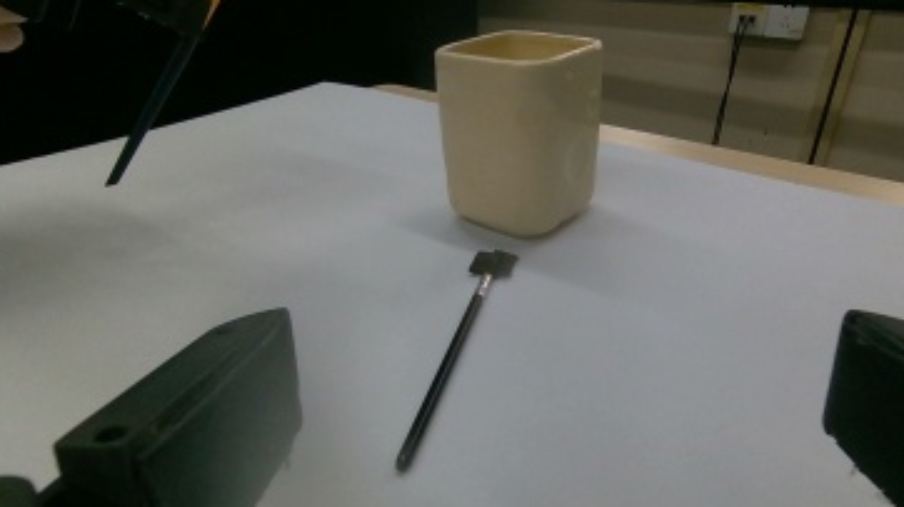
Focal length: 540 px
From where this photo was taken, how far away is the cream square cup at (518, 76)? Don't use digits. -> twenty-nine centimetres
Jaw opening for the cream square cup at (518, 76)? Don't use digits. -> ten centimetres
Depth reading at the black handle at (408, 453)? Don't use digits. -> twenty-one centimetres
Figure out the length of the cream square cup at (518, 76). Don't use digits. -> fourteen centimetres
